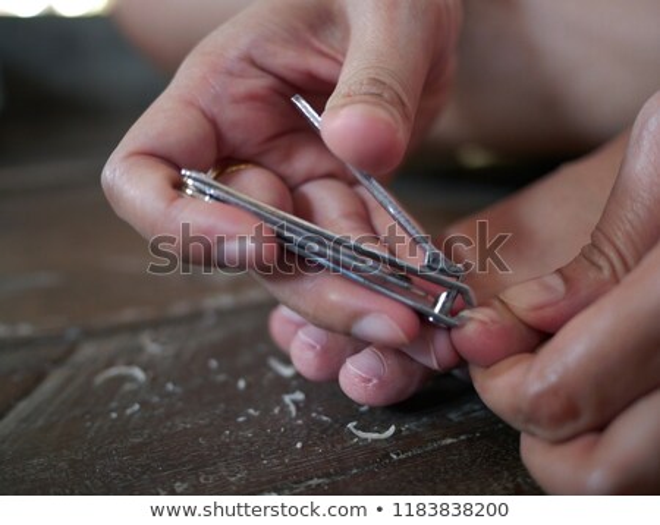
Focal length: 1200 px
Give me a length estimate for the metal nail clipper.

0.076 m

How far off is the metal nail clipper from whoever took this picture?

0.283 m

